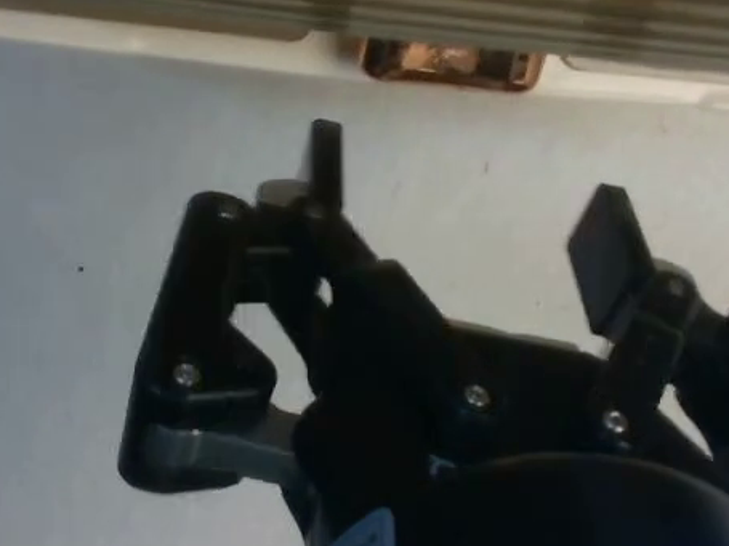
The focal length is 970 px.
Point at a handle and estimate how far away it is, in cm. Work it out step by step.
Position in the image: (451, 63)
Edge pixels: (359, 57), (539, 74)
Apparent size = √((539 − 359)² + (74 − 57)²) = 181 px
Physical size ≈ 7.1 cm
Distance = focal length × physical size / apparent size = 970 × 7.1 / 181 = 38.0 cm
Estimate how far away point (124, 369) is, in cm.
43.2
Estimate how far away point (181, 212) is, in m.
0.400
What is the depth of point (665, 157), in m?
0.415
